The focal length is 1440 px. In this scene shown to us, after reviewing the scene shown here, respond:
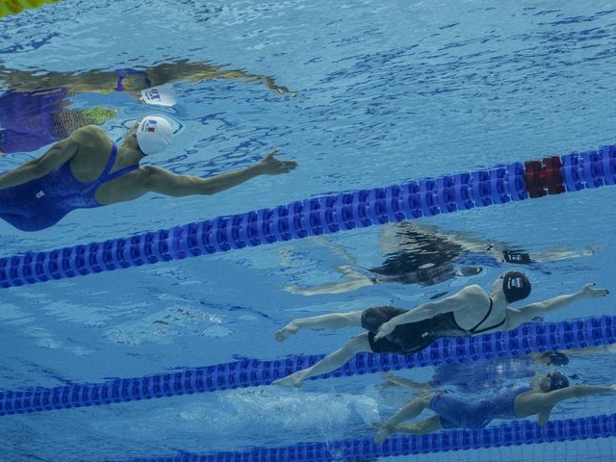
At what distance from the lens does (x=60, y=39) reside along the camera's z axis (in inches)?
419

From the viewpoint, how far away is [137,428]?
103ft

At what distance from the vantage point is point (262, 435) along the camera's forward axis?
33316 mm

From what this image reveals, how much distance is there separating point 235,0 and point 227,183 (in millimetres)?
1337

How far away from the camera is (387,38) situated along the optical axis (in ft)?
37.1

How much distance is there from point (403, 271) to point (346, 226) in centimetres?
850

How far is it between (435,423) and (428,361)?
222 cm

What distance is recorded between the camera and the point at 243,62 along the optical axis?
1168 centimetres

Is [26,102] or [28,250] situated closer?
[26,102]

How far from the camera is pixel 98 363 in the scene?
24793mm

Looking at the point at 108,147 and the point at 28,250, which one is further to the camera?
the point at 28,250

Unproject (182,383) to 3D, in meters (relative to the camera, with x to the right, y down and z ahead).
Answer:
(-1.48, 1.80, 16.96)

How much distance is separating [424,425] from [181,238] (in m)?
8.04

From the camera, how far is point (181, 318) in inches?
842

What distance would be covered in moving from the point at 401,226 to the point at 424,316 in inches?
154

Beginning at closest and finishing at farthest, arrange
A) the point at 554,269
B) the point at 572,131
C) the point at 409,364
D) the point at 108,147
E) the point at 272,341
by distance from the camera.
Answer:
the point at 108,147
the point at 572,131
the point at 409,364
the point at 554,269
the point at 272,341

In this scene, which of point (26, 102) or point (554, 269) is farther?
point (554, 269)

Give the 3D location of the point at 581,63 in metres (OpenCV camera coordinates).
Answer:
(2.27, -1.39, 11.94)

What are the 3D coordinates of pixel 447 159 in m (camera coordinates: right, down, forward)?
(1.41, -0.73, 14.57)

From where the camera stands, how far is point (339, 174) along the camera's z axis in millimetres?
14897

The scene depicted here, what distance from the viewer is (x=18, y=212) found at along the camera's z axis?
11195 mm

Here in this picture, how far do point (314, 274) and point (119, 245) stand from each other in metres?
7.67

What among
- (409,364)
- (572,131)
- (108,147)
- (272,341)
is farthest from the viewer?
(272,341)
